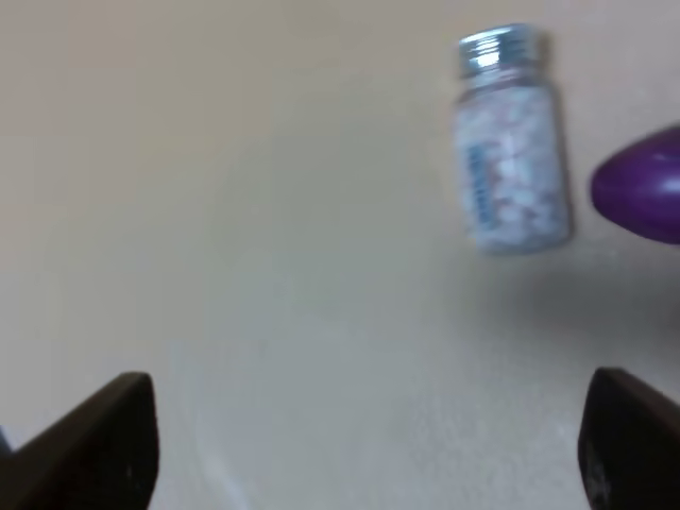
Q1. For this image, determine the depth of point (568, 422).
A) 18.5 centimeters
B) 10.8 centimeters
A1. B

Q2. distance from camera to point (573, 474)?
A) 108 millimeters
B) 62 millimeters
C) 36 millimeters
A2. A

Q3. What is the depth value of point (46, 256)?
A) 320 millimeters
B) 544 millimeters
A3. A

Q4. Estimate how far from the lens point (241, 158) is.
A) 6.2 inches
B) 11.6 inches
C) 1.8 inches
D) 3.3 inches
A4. B

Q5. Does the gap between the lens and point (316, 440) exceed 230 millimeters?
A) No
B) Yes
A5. B

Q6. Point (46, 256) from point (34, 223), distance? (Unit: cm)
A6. 1.7 centimeters

